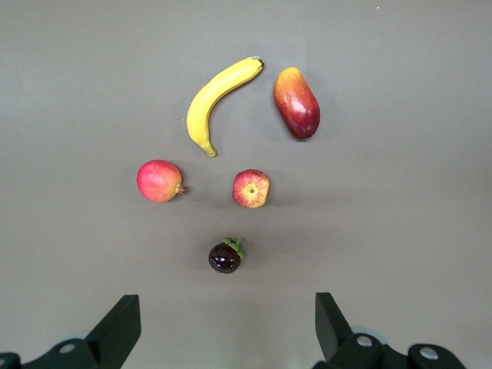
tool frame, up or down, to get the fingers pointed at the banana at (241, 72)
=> Up.
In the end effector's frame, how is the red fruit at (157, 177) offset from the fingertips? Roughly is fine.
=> Left by 0.14 m; up by 0.05 m; forward by 0.35 m.
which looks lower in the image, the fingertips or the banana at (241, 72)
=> The fingertips.
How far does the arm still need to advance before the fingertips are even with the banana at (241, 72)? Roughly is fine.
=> 0.36 m.
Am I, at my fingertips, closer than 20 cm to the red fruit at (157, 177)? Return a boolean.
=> false
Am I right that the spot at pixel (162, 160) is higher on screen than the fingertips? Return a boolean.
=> True.
